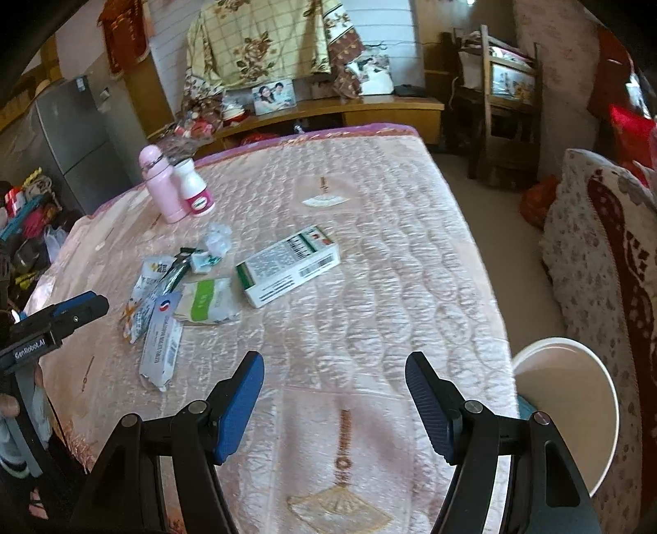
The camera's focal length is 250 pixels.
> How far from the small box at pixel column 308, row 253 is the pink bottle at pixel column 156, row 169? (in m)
Estimated: 0.354 m.
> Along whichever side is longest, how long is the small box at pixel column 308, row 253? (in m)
I make the small box at pixel column 308, row 253 about 0.102 m.
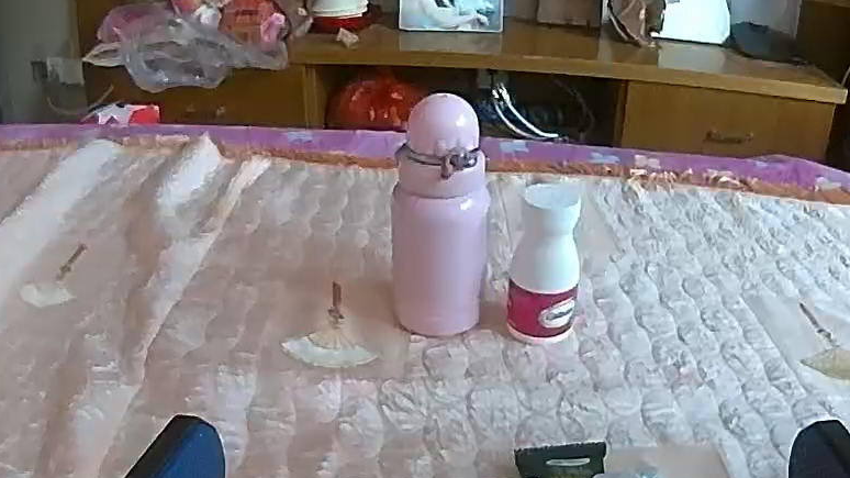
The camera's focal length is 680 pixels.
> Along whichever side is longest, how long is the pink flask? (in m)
I make the pink flask about 0.170 m.
